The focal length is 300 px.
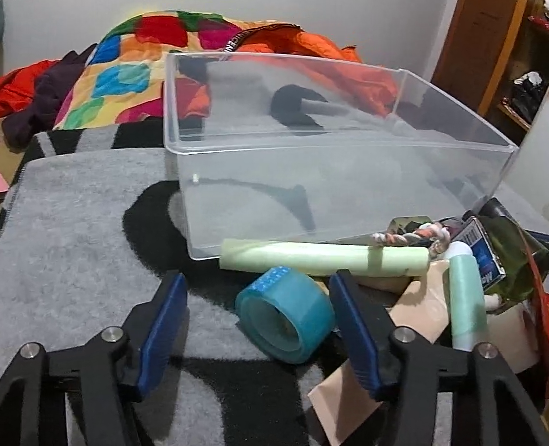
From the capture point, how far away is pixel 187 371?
11.1 cm

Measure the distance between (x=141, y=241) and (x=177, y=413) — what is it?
95 millimetres

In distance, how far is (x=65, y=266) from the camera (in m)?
0.133

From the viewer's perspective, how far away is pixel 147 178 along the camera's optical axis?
0.195 meters

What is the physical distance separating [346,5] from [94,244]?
80.23 inches

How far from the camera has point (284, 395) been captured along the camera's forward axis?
0.362 feet

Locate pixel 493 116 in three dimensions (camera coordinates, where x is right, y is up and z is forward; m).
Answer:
(1.136, 0.513, 1.154)

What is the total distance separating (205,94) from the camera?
238 millimetres

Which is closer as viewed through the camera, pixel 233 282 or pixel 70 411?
pixel 70 411

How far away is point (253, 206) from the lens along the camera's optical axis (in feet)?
0.460

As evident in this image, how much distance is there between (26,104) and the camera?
0.667 meters

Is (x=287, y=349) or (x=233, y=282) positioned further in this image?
(x=233, y=282)

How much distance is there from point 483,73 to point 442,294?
2238 mm

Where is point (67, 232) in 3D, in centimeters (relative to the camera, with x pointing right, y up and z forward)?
(-12.4, -0.8, 14.9)

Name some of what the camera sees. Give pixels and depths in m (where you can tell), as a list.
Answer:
- clear plastic bin (337, 159)
- mint tube (466, 295): 0.132 m
- blue box (483, 251): 0.157 m
- pale green roll (323, 261): 0.140 m
- teal tape roll (284, 319)

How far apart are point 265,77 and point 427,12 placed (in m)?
2.338

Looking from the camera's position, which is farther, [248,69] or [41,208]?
[248,69]

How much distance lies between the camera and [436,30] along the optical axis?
178.4cm
